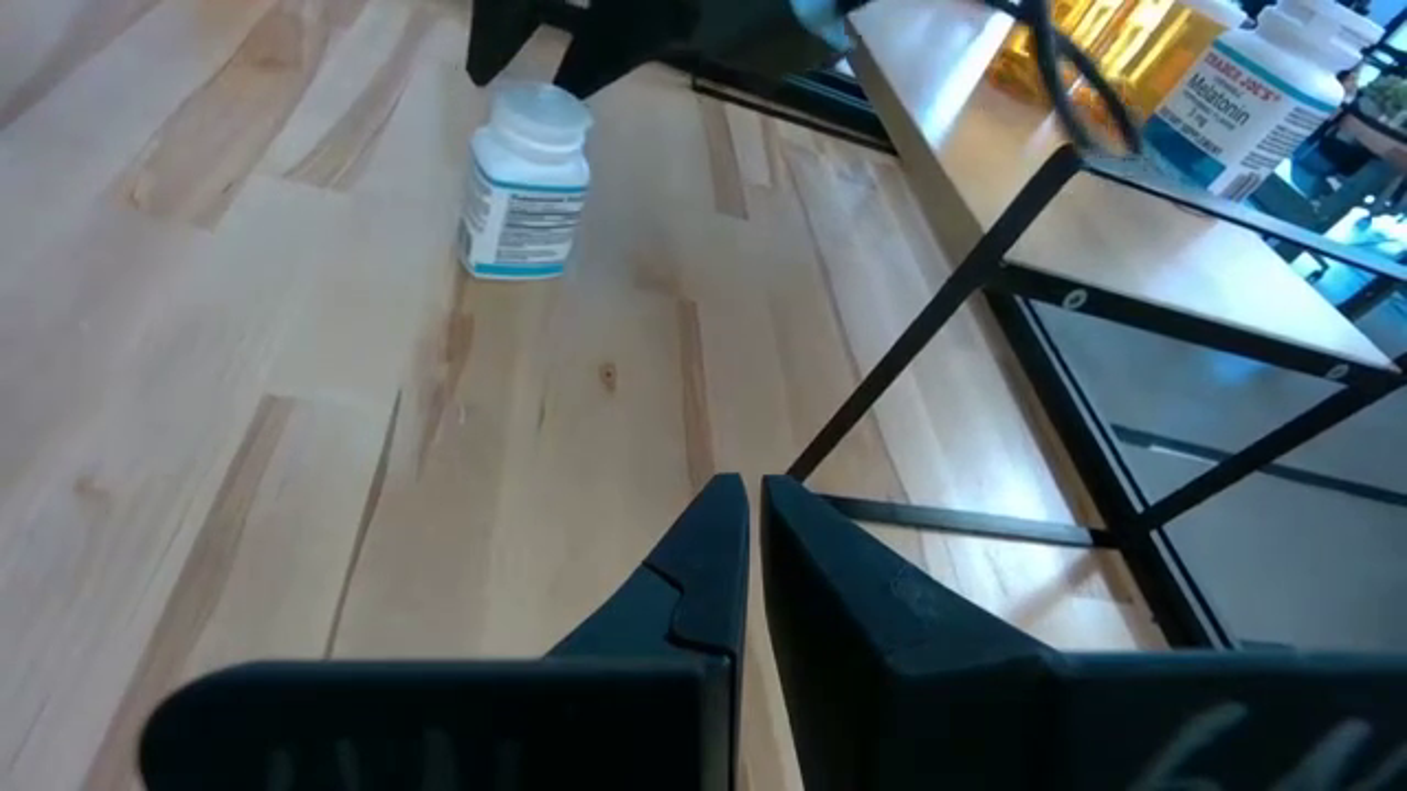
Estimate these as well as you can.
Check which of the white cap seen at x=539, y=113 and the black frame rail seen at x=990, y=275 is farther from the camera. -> The white cap
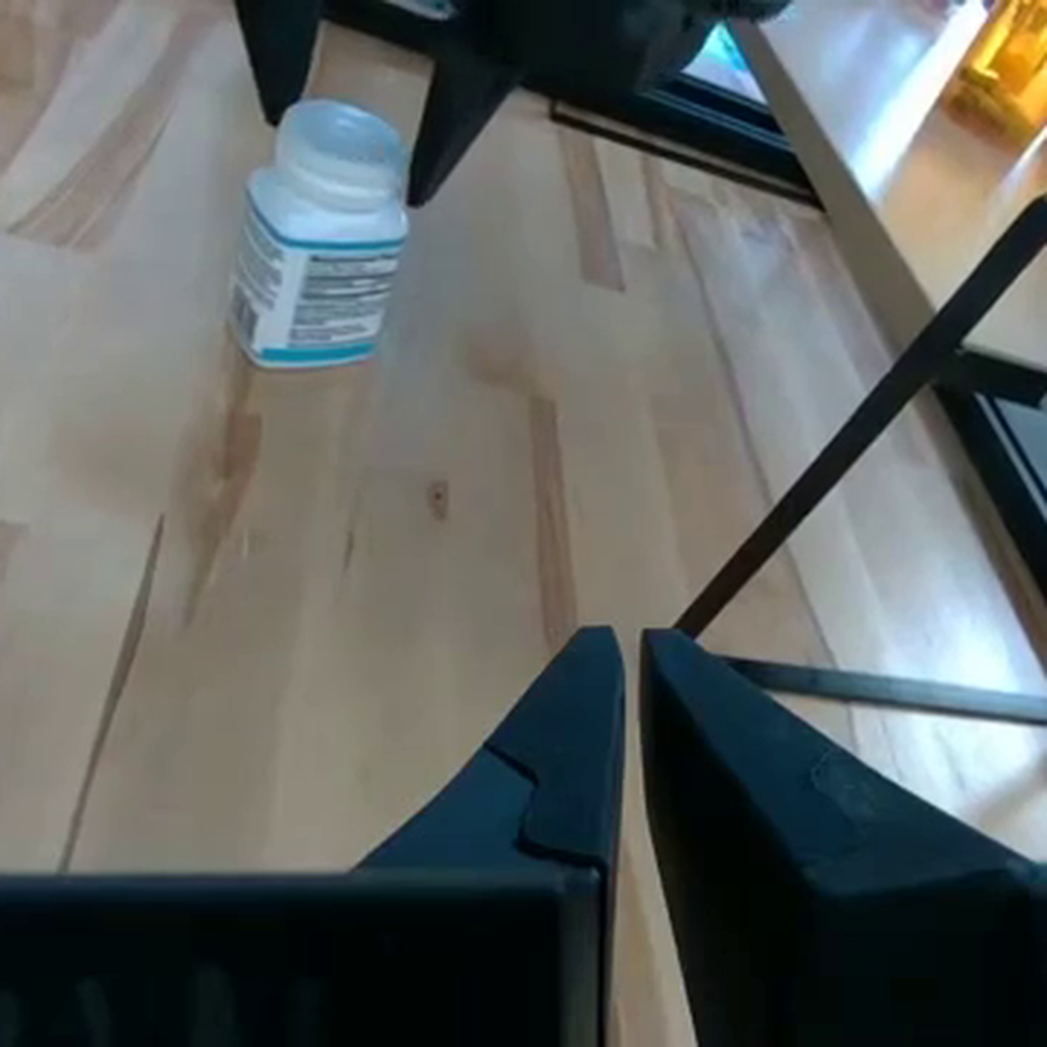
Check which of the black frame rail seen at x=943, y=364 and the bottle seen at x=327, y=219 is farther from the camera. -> The bottle
